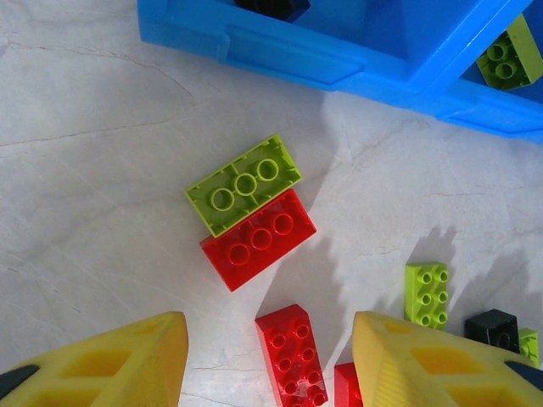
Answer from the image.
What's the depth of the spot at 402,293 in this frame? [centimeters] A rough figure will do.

Estimated at 26 centimeters.

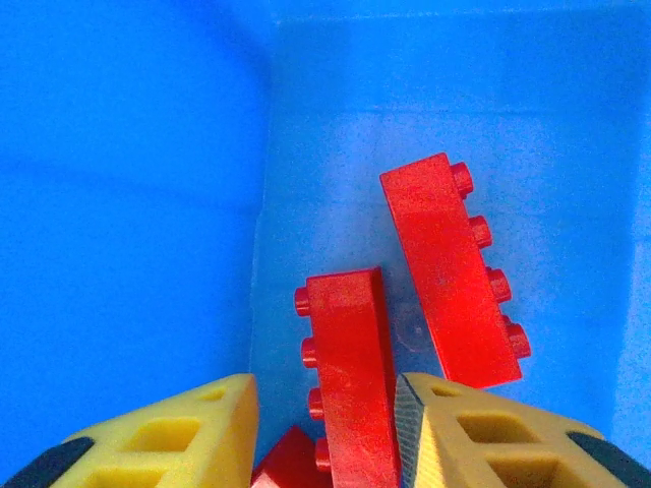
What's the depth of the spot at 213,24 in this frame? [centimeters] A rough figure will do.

Estimated at 13 centimeters.

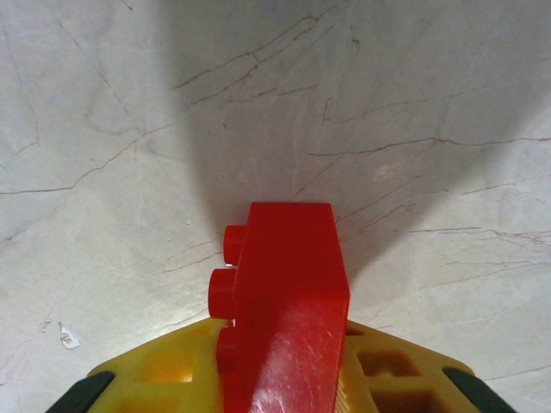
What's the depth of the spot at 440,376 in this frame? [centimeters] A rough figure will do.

Estimated at 6 centimeters.

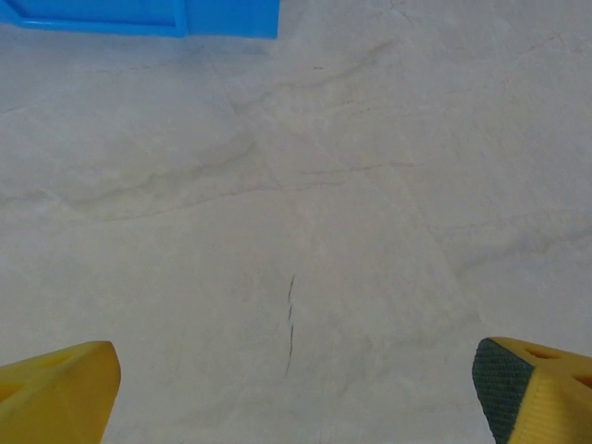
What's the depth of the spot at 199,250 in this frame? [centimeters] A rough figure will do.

Estimated at 17 centimeters.

